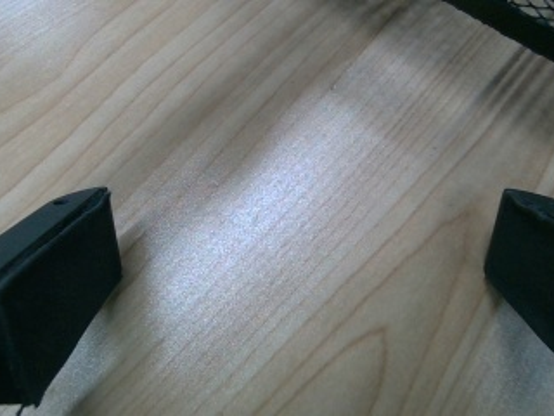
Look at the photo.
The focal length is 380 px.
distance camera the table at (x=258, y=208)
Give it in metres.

From where the picture was taken, the table at (x=258, y=208) is about 0.132 metres away.

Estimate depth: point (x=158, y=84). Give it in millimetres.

In camera coordinates, point (x=158, y=84) has a depth of 153 millimetres.

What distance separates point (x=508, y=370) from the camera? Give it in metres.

In camera coordinates, point (x=508, y=370) has a depth of 0.112 metres.

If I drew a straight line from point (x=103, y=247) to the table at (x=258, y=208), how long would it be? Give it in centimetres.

The straight-line distance between point (x=103, y=247) and the table at (x=258, y=208) is 5.4 centimetres.

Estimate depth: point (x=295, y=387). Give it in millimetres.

Seen from the camera, point (x=295, y=387) lies at a depth of 111 millimetres.

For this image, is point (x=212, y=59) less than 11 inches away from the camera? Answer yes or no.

Yes.

